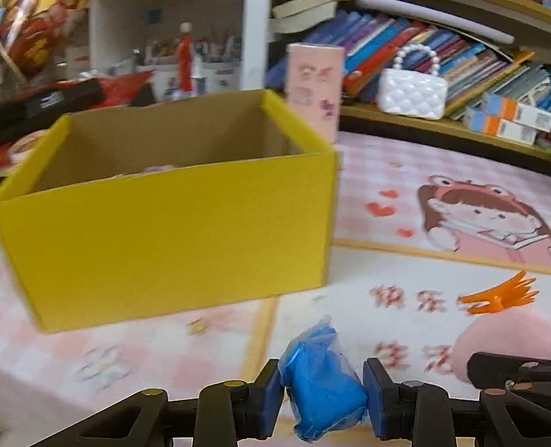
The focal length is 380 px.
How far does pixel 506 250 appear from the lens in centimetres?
36.3

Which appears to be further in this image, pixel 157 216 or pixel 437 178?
pixel 437 178

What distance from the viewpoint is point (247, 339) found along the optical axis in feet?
0.845

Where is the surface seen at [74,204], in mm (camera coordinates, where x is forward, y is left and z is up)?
(209, 125, 15)

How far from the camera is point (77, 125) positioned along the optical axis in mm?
372

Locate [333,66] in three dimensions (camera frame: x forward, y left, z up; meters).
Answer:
(0.529, -0.079, 0.239)

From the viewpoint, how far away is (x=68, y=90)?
0.625m

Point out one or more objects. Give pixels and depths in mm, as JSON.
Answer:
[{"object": "white beaded purse", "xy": [413, 91], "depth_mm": 626}, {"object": "open yellow cardboard box", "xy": [174, 237], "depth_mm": 242}, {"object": "pink printed mat", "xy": [491, 232], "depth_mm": 394}, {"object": "pink cylinder", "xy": [315, 86], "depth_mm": 539}]

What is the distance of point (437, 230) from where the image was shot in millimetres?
390

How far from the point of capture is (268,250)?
26.8 centimetres

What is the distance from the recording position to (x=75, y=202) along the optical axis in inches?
8.23

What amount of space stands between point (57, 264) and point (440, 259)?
33.3 cm

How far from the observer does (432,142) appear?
668mm

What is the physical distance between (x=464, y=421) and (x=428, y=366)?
0.575 ft

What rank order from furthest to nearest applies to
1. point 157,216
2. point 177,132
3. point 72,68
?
1. point 72,68
2. point 177,132
3. point 157,216

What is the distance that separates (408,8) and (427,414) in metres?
0.703

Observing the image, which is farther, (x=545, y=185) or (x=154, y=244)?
(x=545, y=185)

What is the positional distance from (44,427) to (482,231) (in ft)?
1.527
